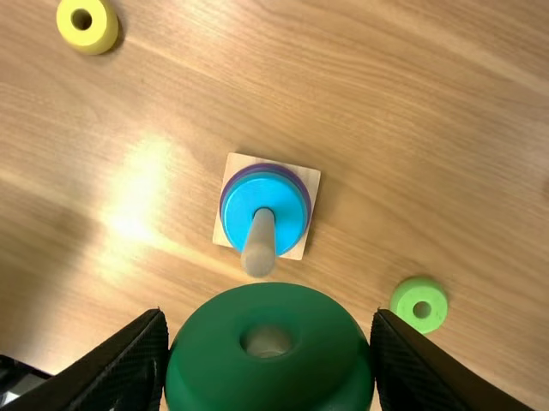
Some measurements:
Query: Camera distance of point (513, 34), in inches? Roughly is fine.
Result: About 11 in.
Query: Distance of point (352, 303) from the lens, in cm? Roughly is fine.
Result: About 33 cm.
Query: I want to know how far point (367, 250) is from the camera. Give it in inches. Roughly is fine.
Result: About 13 in.
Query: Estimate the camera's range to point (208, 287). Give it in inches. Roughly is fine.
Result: About 13 in.
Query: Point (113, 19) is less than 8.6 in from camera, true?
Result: No.
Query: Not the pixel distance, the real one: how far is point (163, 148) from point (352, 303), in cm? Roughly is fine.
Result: About 24 cm.
